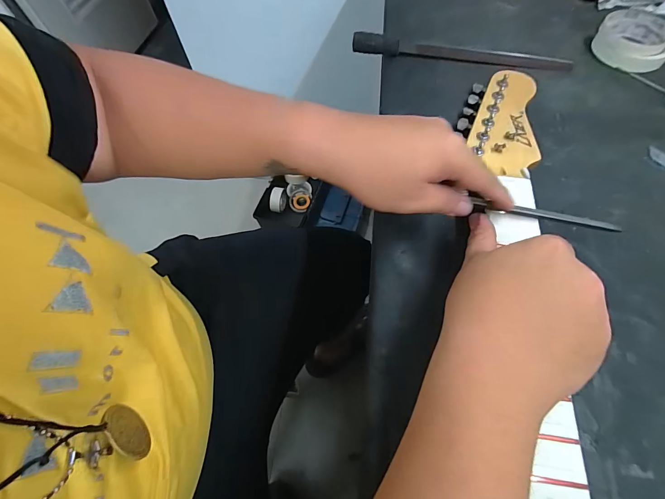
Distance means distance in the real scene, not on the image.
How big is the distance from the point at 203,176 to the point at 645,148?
1.608 ft

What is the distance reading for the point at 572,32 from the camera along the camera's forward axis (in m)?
0.482

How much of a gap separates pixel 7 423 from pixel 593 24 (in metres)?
0.776

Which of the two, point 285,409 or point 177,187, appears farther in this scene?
point 177,187

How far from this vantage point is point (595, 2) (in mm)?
510

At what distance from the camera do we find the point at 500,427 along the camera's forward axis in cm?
17.4

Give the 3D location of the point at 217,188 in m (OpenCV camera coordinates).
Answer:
(-0.437, -0.232, 1.245)

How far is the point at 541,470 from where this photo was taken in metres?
0.207

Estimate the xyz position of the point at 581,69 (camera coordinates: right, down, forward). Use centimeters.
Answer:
(34.2, -24.7, 44.6)

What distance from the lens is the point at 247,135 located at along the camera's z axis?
0.254m

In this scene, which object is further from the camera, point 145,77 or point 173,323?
point 173,323

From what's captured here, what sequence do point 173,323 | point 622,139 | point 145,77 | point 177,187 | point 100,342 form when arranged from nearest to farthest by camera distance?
point 100,342, point 145,77, point 173,323, point 622,139, point 177,187

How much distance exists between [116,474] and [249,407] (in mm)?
298

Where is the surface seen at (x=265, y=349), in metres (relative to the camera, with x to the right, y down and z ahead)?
(-0.114, 0.169, 0.551)

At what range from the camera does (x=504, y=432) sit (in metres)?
0.174

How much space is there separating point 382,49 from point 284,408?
92.0cm

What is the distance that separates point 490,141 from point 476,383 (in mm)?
270

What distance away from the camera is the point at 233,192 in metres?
1.256

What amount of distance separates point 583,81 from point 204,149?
19.24 inches

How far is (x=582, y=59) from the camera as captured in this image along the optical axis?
0.456m

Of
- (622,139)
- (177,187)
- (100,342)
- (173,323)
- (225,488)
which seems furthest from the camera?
(177,187)

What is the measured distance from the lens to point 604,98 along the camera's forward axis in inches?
16.52

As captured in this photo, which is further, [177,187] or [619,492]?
[177,187]
